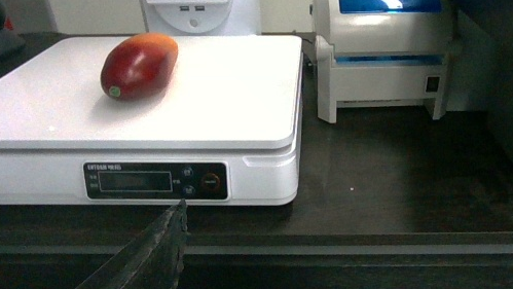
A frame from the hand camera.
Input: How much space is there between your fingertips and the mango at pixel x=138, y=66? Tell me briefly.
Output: Looks like 353 millimeters.
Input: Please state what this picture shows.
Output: The picture shows a dark red, mango-like fruit resting on a white digital scale.
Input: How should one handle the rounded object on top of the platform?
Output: Grip it gently around its sides.
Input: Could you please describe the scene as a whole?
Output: A white scale with a dark display panel on its front stands on a dark surface, and a reddish, rounded fruit lies towards the left of its top. Behind it are several partly visible objects, including a white frame-like structure with blue material on the right. A dark shape, possibly part of the gripper or its shadow, appears at the bottom of the view.
